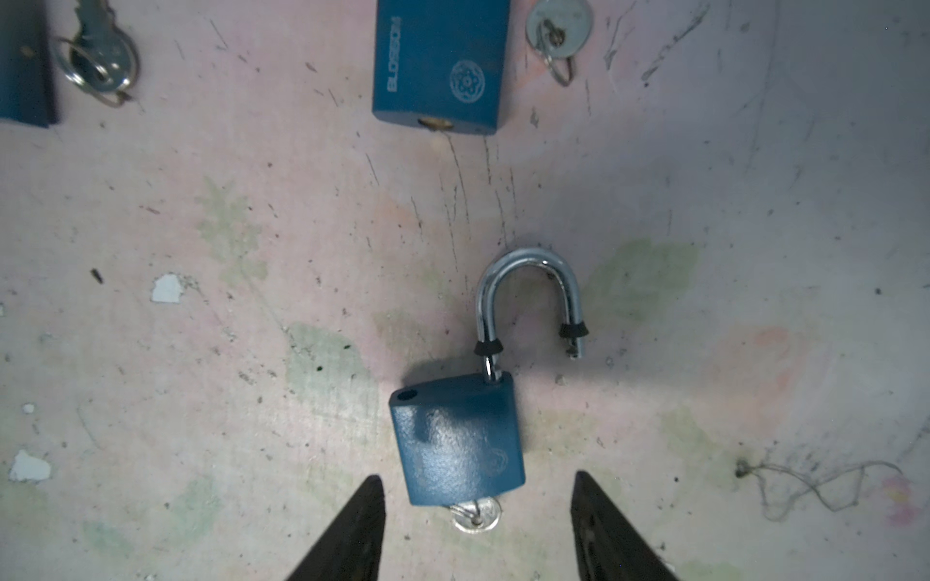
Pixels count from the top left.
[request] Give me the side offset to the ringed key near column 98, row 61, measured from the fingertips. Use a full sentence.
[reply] Measured left/right from the fingertips, the ringed key near column 98, row 61 sits 113 millimetres left.
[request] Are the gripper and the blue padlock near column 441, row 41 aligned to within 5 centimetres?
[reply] nope
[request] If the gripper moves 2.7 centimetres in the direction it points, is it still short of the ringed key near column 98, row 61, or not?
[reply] yep
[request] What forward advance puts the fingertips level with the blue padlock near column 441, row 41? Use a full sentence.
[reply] Looking down the gripper's axis, the fingertips are behind the blue padlock near column 441, row 41 by 51 millimetres.
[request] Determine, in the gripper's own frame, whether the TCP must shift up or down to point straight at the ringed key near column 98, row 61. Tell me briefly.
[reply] You'd move up.
